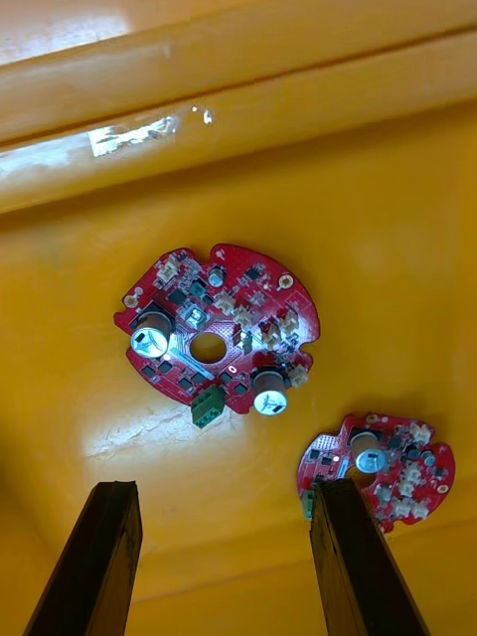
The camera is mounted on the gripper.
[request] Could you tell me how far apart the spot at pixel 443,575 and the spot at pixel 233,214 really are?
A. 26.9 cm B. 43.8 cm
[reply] A.
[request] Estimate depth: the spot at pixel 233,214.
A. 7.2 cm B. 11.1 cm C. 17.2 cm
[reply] C.
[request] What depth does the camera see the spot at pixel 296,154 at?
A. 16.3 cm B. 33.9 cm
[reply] A.
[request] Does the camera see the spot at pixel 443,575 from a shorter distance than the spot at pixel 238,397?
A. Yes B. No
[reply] B.
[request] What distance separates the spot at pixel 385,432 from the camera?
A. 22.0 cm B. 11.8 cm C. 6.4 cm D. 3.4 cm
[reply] A.
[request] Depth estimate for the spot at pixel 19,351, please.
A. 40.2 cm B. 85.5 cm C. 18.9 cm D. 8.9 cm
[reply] C.
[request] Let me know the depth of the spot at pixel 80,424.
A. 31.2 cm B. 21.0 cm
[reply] B.
